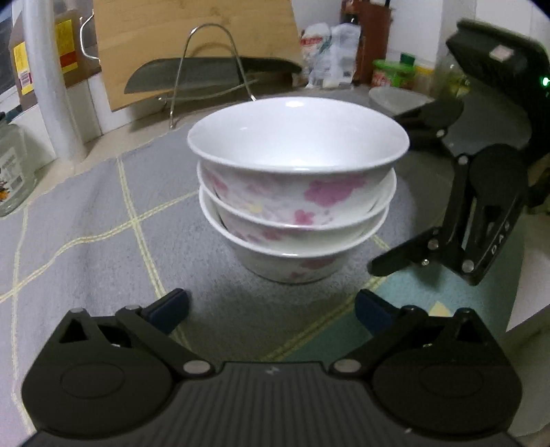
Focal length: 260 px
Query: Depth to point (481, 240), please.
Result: 9.7 cm
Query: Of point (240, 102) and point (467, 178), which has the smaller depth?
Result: point (467, 178)
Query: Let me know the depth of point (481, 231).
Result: 9.8 cm
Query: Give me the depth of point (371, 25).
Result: 41.7 cm
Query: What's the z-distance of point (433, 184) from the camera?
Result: 23.5 cm
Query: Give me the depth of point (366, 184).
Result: 8.9 cm
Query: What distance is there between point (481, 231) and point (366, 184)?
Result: 7.3 cm
